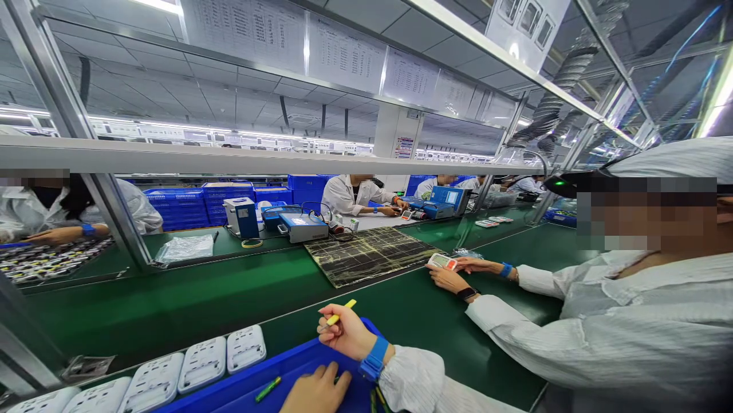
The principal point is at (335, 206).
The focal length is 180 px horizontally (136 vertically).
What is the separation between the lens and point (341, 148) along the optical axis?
4.427 m

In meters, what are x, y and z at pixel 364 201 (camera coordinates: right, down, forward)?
(0.232, -0.057, 1.437)

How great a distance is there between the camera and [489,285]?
0.650 meters

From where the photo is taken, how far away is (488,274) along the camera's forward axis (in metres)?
0.663

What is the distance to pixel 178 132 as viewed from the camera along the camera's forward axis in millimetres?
3421

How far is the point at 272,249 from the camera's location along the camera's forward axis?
0.822m

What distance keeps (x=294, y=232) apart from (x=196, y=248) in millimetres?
412

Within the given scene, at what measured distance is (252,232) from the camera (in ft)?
2.952

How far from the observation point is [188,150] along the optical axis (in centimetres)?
27.5

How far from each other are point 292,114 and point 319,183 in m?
3.615

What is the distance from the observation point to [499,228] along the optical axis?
1.352 meters

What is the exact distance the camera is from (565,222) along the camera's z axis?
164.8 cm

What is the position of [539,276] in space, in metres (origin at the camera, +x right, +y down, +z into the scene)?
(0.666, 0.300, 0.586)

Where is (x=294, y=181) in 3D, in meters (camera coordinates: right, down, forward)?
(-0.651, -0.554, 2.882)

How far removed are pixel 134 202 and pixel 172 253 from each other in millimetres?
471

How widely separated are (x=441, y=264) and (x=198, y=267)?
0.963m

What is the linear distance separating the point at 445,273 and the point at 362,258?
28.0 cm
